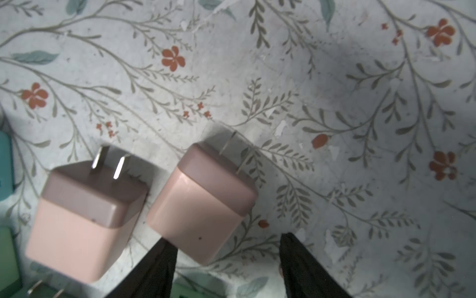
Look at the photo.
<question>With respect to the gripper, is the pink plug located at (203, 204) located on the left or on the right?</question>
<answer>Left</answer>
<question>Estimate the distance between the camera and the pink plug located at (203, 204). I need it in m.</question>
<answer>Around 0.081 m</answer>
